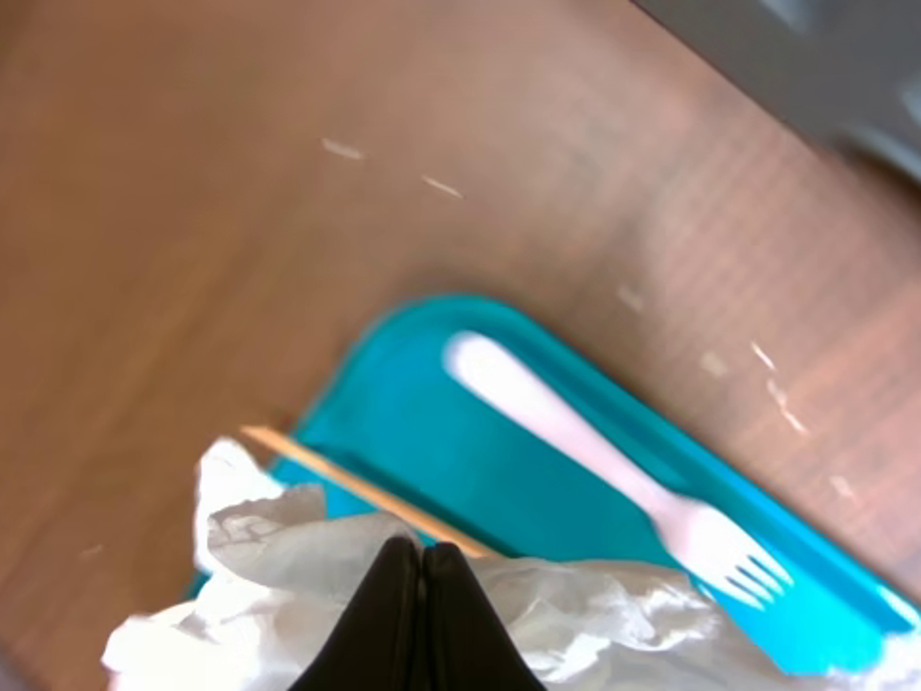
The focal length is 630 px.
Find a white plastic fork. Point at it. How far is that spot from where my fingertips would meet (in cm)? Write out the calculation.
Where the fingertips would meet: at (416, 568), depth ~ 9.5 cm
White plastic fork: at (712, 548), depth ~ 23.6 cm
Ahead = object depth - fingertip depth = 23.6 - 9.5 = 14.1 cm
Right of the fingertips ~ 11.1 cm
Down from the fingertips ~ 4.2 cm
Distance = sqrt(ahead**2 + right**2 + down**2) = sqrt(14.1**2 + 11.1**2 + 4.2**2) = 18.4 cm
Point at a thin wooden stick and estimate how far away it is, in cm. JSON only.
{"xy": [263, 434], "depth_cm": 29.0}
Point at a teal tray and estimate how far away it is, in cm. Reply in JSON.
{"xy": [396, 423], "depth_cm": 27.1}
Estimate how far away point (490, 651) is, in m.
0.06
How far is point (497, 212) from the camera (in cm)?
25.0
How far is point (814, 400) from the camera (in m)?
0.23
